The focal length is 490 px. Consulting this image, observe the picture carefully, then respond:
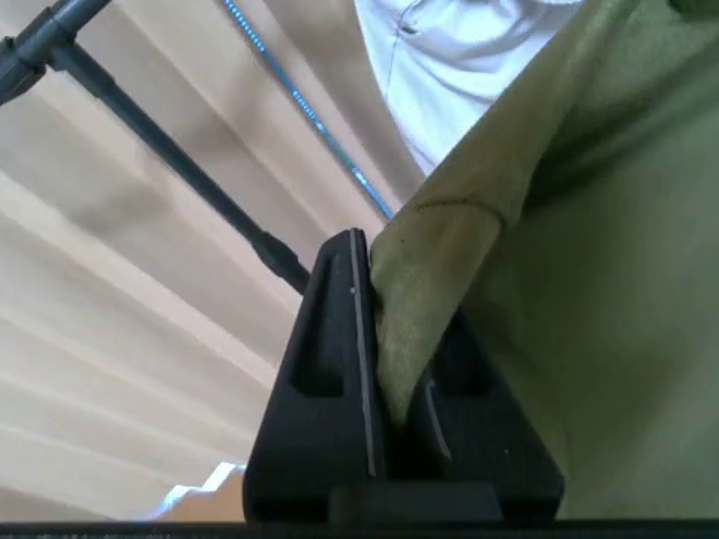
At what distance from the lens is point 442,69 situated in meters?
0.581

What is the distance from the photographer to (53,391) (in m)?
0.882

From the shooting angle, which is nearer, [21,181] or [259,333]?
[21,181]

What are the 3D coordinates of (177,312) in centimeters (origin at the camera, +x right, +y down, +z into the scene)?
(-31.9, 7.4, 83.5)

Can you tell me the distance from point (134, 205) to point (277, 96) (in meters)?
0.254

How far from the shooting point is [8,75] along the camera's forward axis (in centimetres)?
35.5

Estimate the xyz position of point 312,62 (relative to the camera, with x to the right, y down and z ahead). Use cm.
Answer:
(-6.2, -26.9, 62.8)

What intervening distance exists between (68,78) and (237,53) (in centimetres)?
19.6

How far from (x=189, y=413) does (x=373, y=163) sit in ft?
2.257

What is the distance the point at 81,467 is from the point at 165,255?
67.7cm

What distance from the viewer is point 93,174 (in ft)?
2.039

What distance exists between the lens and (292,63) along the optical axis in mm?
611

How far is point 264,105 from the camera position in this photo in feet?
2.066

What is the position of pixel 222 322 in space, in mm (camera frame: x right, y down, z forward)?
(-255, 98, 889)

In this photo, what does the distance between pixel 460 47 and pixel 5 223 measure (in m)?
0.619

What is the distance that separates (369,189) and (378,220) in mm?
67

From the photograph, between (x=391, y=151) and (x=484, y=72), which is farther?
(x=391, y=151)

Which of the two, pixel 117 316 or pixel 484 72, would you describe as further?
pixel 117 316

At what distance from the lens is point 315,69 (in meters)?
0.631

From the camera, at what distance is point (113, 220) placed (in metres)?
0.679

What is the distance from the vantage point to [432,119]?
635 millimetres
